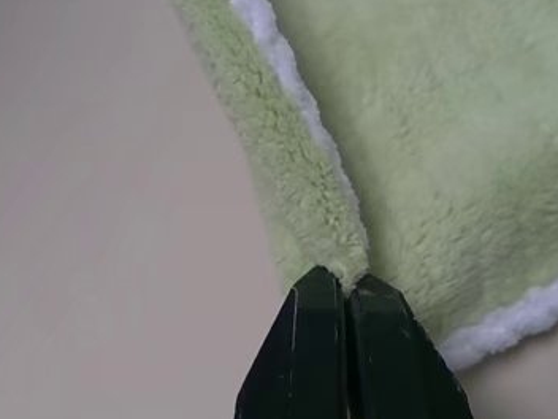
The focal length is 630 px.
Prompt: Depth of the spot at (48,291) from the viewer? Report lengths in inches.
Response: About 7in from the camera.

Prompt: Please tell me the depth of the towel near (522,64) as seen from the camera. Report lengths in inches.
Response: About 6in from the camera.

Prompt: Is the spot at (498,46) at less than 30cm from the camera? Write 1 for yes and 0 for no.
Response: 1

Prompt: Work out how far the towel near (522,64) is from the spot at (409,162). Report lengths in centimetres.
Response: Looks like 4cm.

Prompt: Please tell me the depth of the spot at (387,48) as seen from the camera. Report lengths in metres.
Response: 0.16m, roughly.

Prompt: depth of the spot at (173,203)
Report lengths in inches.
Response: 7in from the camera.

